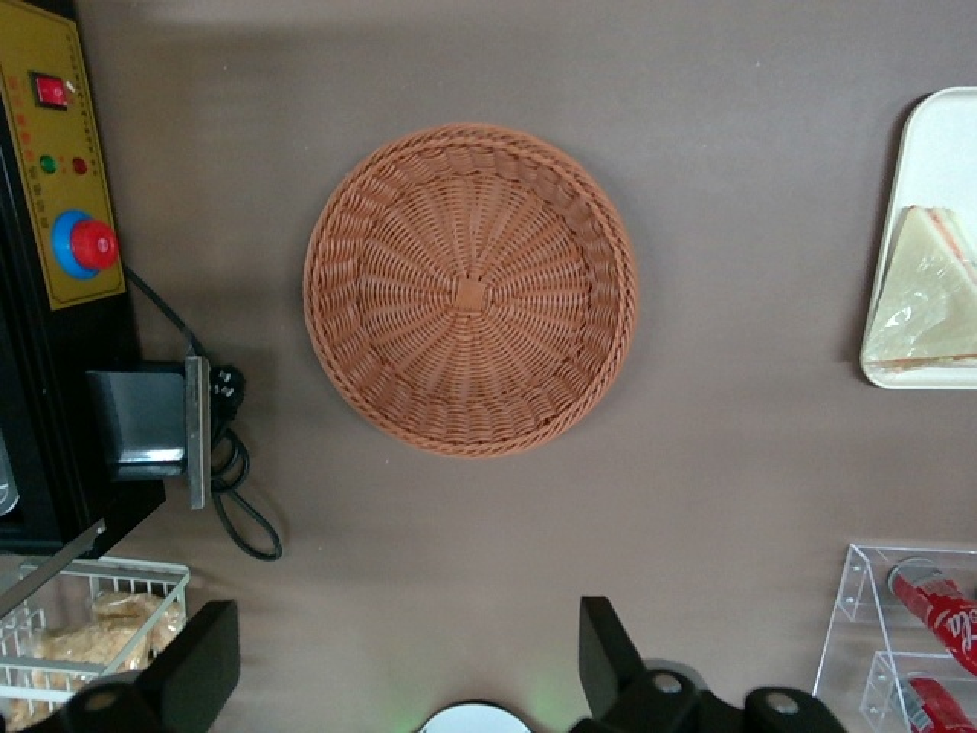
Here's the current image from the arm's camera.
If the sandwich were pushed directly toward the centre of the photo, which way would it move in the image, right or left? left
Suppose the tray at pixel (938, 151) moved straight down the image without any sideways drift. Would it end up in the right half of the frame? yes
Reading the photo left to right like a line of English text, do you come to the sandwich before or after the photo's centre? after
